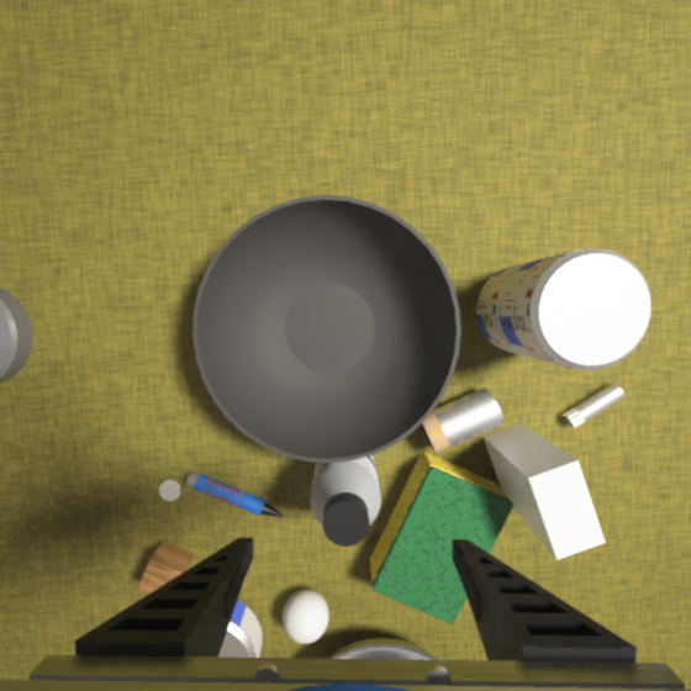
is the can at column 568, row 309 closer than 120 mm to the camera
no
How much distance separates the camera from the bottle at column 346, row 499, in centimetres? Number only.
26.8
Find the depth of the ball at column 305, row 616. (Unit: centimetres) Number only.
34.6
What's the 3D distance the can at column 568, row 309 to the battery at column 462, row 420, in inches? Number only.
4.9
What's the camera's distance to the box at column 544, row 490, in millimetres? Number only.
280
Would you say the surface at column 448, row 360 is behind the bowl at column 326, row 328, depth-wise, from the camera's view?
no
